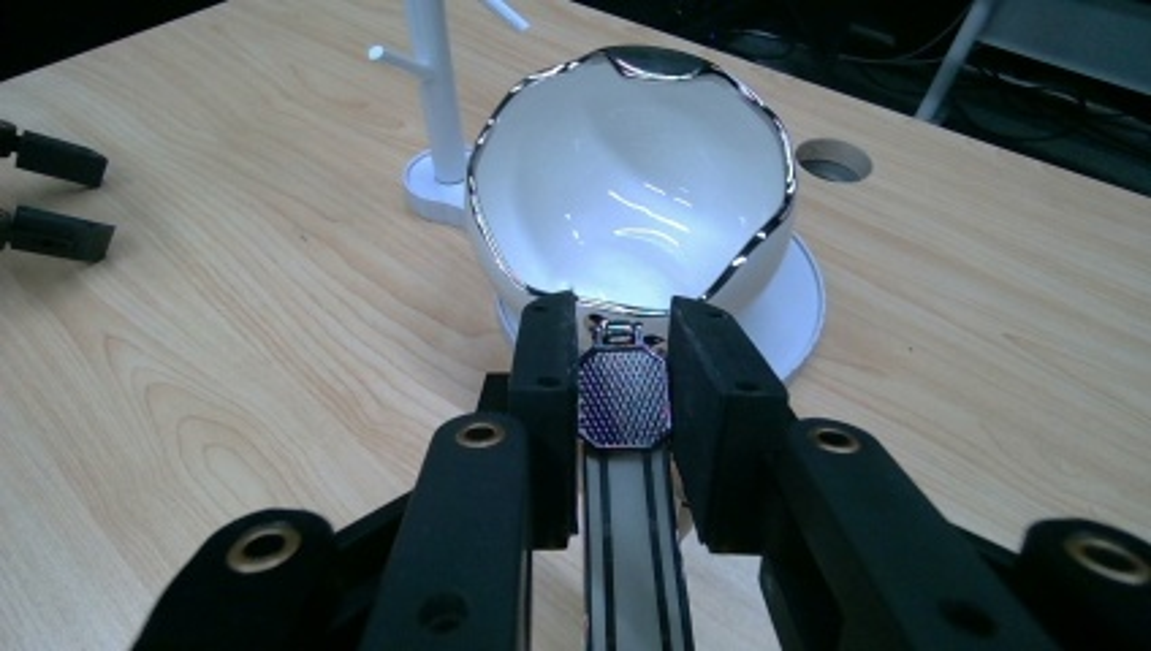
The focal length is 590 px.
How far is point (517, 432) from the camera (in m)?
0.072
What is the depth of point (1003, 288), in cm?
31.7
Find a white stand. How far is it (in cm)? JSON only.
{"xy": [438, 169], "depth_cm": 34.8}
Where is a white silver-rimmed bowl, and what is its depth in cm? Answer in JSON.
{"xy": [633, 164], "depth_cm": 29.5}
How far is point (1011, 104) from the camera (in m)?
1.671
